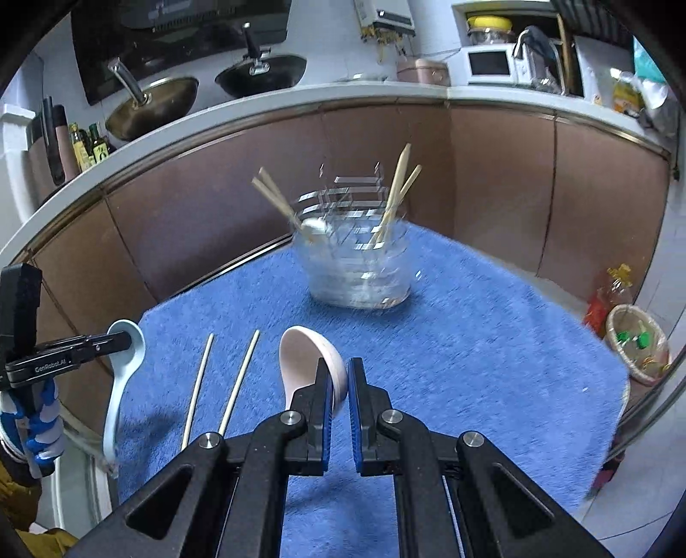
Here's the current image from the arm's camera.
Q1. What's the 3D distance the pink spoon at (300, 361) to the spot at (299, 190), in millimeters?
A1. 608

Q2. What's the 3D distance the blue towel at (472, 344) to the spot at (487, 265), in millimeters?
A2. 161

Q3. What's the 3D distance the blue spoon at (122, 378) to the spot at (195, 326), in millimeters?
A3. 197

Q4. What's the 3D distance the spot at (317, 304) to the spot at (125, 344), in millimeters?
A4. 252

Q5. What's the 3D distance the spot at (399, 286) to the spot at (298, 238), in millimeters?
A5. 134

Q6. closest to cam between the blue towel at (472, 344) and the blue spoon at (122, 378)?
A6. blue spoon

